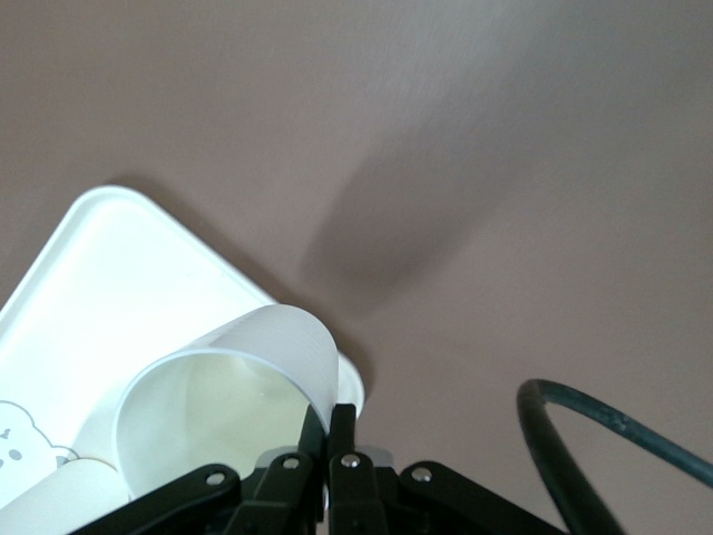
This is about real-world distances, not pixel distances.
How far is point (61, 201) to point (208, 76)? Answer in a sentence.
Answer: I'd say 123 mm.
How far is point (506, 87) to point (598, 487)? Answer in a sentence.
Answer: I'd say 276 mm.
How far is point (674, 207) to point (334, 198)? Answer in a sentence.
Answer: I'd say 204 mm.
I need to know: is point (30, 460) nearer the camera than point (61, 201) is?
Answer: no
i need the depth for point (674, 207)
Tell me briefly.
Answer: 256 mm.
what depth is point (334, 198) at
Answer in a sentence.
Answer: That's 263 mm.
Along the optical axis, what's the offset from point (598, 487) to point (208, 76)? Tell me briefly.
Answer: Roughly -49 mm.
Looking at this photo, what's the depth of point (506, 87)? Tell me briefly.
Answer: Depth: 245 mm.
